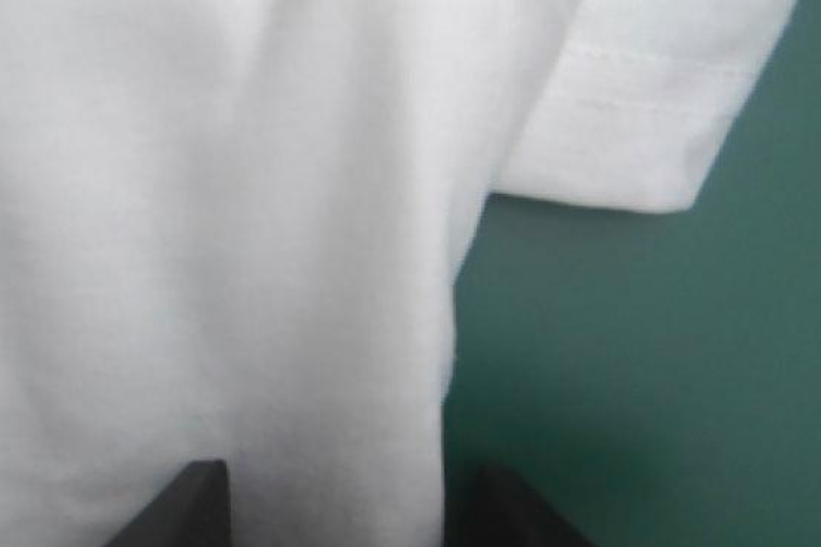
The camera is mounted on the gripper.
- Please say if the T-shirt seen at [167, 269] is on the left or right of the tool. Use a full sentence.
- To bring the tool in line with the T-shirt seen at [167, 269], nudge it left.
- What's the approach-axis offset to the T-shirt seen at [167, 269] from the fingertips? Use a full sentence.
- For the fingertips to be even with the T-shirt seen at [167, 269], the arm must advance 11 millimetres.
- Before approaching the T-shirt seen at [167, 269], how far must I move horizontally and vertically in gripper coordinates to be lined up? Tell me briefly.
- Move 30 millimetres left and 39 millimetres up.
